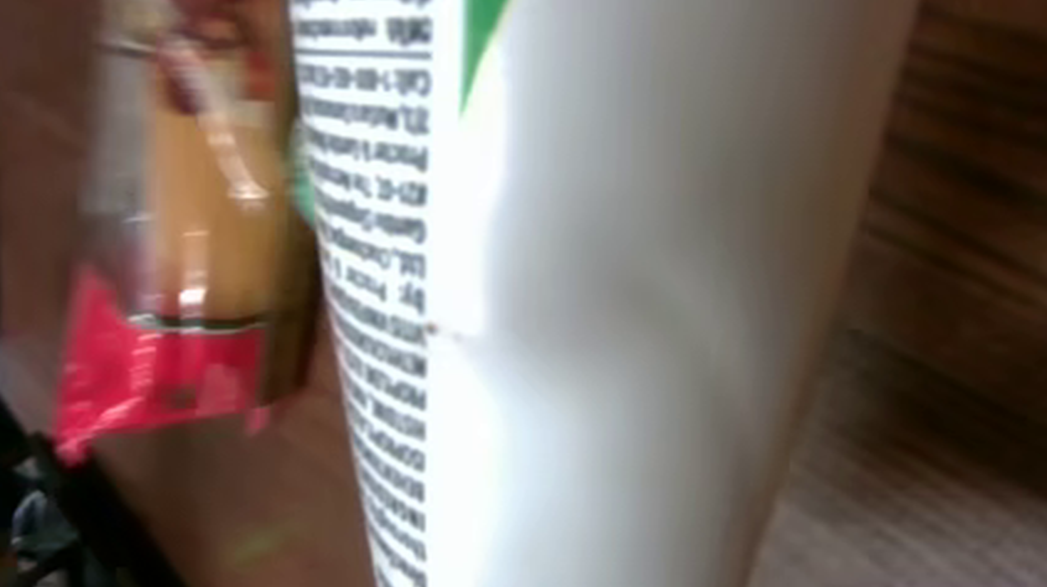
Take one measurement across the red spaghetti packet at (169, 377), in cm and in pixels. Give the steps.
Physical size ≈ 6.2 cm
Edge pixels: (66, 363), (255, 390)
Size in the image = √((255 − 66)² + (390 − 363)²) = 191 px
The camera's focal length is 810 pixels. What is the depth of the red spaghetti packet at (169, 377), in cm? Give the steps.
Distance = focal length × physical size ÷ size in the image = 810 × 6.2 ÷ 191 = 26.3 cm
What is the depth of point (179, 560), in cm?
40.3
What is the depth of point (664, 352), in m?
0.058
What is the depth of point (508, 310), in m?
0.057
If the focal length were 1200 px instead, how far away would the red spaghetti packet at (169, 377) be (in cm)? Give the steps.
Distance = focal length × physical size ÷ size in the image = 1200 × 6.2 ÷ 191 = 39.0 cm
